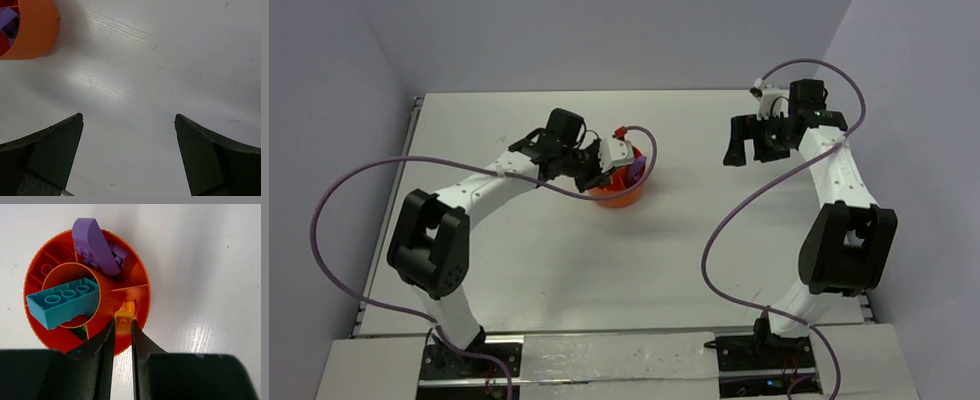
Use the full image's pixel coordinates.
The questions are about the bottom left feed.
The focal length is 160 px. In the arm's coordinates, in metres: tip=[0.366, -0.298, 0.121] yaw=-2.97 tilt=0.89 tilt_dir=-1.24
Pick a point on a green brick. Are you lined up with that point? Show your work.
Green brick: at (79, 332)
Spot straight below the gripper: (123, 321)
Gap right in the image ~ -0.081 m
Gap up in the image ~ -0.028 m
Image right, in the arm's axes = (cos(yaw), sin(yaw)) = (cos(-2.97), sin(-2.97)) = (-0.985, -0.171)
Image up, in the arm's axes = (-sin(yaw), cos(yaw)) = (0.171, -0.985)
Move = gap right * image right + gap up * image up = -0.081 * (-0.985, -0.171) + (-0.028) * (0.171, -0.985) = (0.075, 0.041) m
Target = tip + move = (0.366, -0.298) + (0.075, 0.041) = (0.441, -0.257) m
Distance to move = sqrt(0.075**2 + 0.041**2) = 0.085 m
Lined up (within 0.02 m)? 0.085 >= 0.02, so no
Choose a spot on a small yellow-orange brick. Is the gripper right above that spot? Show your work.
Small yellow-orange brick: at (123, 320)
Spot straight below the gripper: (123, 321)
Gap right in the image ~ 0.001 m
Gap up in the image ~ 0.001 m
Image right, in the arm's axes = (cos(yaw), sin(yaw)) = (cos(-2.97), sin(-2.97)) = (-0.985, -0.171)
Image up, in the arm's axes = (-sin(yaw), cos(yaw)) = (0.171, -0.985)
Move = gap right * image right + gap up * image up = 0.001 * (-0.985, -0.171) + 0.001 * (0.171, -0.985) = (-0.001, -0.001) m
Target = tip + move = (0.366, -0.298) + (-0.001, -0.001) = (0.365, -0.299) m
Distance to move = sqrt((-0.001)**2 + (-0.001)**2) = 0.001 m
Lined up (within 0.02 m)? 0.001 < 0.02, so yes
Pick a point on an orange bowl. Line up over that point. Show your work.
Orange bowl: at (142, 306)
Spot straight below the gripper: (123, 321)
Gap right in the image ~ 0.013 m
Gap up in the image ~ 0.013 m
Image right, in the arm's axes = (cos(yaw), sin(yaw)) = (cos(-2.97), sin(-2.97)) = (-0.985, -0.171)
Image up, in the arm's axes = (-sin(yaw), cos(yaw)) = (0.171, -0.985)
Move = gap right * image right + gap up * image up = 0.013 * (-0.985, -0.171) + 0.013 * (0.171, -0.985) = (-0.011, -0.015) m
Target = tip + move = (0.366, -0.298) + (-0.011, -0.015) = (0.355, -0.313) m
Distance to move = sqrt((-0.011)**2 + (-0.015)**2) = 0.019 m
Already lined up (within 0.02 m)? 0.019 < 0.02, so yes
